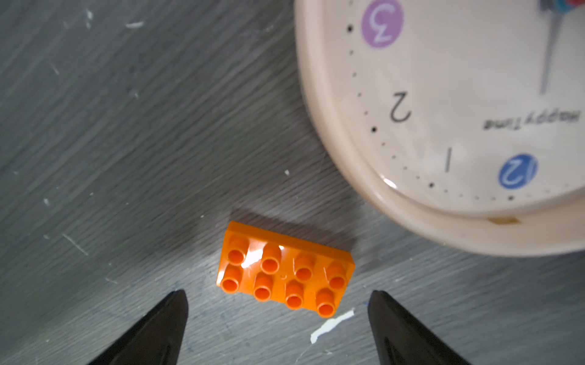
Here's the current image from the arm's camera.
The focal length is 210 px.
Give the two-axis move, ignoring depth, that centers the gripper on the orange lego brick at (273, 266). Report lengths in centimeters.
0.6 cm left; 1.2 cm up
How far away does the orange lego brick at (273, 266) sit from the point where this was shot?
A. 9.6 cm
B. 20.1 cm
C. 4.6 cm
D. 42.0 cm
A
